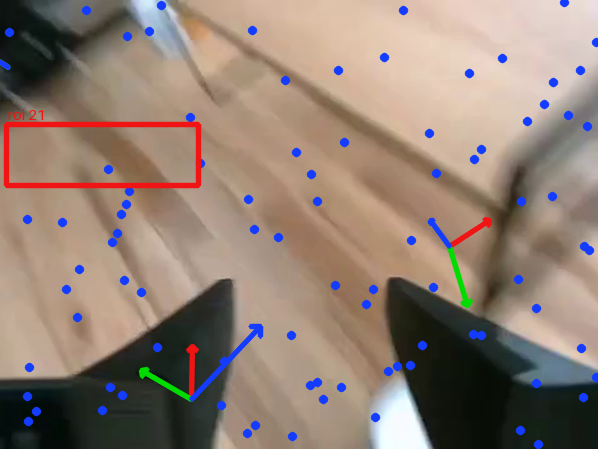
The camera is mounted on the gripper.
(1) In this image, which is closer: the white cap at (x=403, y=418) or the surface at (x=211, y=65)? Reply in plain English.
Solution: Should be the white cap at (x=403, y=418).
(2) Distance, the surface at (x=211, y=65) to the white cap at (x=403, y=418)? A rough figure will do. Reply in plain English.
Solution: Looks like 47 cm.
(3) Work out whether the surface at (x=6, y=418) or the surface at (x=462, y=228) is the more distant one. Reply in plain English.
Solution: That's the surface at (x=462, y=228).
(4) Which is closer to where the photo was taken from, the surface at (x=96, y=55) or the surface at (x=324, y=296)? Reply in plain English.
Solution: It looks like the surface at (x=324, y=296) is nearer.
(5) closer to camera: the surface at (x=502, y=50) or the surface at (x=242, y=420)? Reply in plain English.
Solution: That would be the surface at (x=502, y=50).
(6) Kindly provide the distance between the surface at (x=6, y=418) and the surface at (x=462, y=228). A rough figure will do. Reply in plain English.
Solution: It comes to 34 cm.
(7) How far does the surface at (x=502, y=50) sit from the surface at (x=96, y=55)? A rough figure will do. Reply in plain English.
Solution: Around 61 cm.
